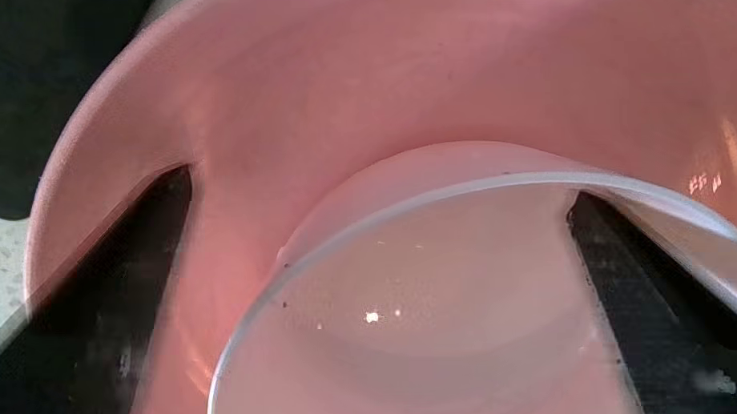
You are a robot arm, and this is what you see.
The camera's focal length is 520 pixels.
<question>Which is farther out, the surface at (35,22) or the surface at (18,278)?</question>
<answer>surface at (18,278)</answer>
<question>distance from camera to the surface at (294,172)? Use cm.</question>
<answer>13.7</answer>
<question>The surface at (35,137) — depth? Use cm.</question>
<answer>13.0</answer>
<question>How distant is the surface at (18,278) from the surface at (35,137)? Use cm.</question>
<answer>5.5</answer>
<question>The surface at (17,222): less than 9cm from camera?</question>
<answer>no</answer>
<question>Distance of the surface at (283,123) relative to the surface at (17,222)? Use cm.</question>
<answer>8.9</answer>
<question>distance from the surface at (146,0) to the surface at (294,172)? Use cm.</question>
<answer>5.4</answer>
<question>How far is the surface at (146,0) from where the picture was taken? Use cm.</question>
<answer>11.7</answer>
